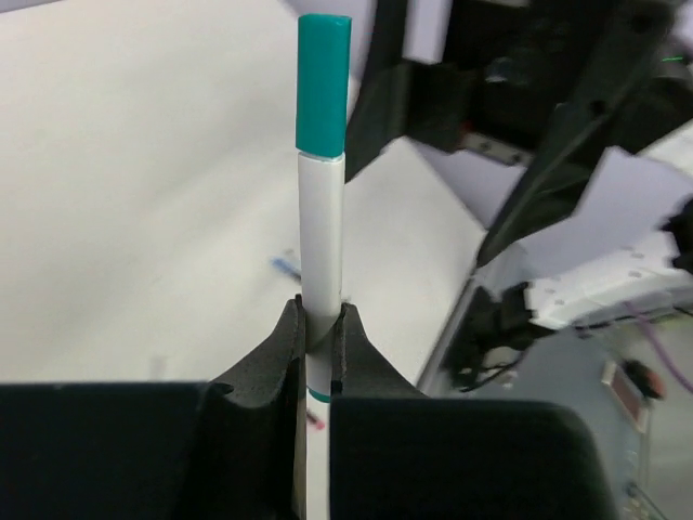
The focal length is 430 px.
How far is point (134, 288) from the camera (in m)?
0.457
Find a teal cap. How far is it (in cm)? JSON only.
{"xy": [323, 33], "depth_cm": 9.1}
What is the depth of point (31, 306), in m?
0.399
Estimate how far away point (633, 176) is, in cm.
72.7
